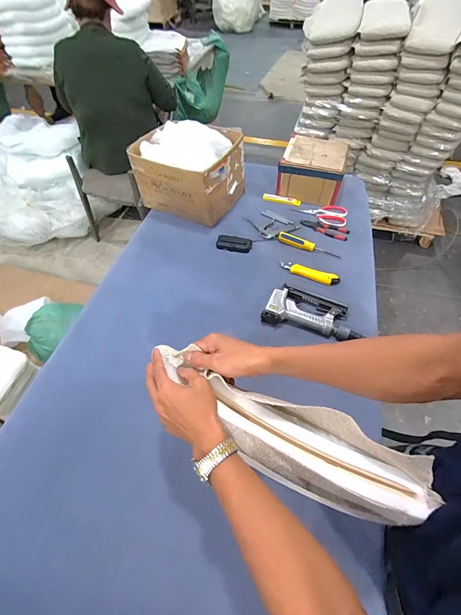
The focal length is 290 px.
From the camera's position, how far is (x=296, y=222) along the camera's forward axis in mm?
989

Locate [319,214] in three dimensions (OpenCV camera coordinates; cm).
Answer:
(30.6, -31.8, 100.6)

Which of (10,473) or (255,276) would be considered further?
(255,276)

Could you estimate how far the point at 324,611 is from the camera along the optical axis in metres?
0.25

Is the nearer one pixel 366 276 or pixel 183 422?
pixel 183 422

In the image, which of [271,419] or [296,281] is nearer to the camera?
[271,419]

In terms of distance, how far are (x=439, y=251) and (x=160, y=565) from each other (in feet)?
7.65

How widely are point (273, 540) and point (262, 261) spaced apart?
2.302ft

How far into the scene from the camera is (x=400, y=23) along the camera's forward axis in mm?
1283

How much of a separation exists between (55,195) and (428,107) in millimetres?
2247

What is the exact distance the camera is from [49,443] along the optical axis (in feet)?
2.11

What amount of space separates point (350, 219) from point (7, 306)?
6.341ft

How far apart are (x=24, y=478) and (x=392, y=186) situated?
6.897 ft

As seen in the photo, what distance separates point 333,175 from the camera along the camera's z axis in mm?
959

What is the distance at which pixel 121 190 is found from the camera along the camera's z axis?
67.39 inches

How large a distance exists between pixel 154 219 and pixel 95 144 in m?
1.08

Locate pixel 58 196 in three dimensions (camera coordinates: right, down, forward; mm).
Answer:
(-1175, -758, 1998)

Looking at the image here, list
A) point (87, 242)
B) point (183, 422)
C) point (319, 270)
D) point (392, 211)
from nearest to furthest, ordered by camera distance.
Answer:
1. point (183, 422)
2. point (319, 270)
3. point (392, 211)
4. point (87, 242)

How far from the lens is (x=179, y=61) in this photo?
1903 millimetres

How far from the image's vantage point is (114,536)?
0.60m

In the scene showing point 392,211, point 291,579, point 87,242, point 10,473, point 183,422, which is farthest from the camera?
point 87,242

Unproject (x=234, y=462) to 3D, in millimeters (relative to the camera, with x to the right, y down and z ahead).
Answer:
(4, 185, 350)

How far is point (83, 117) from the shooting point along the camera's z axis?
5.422ft
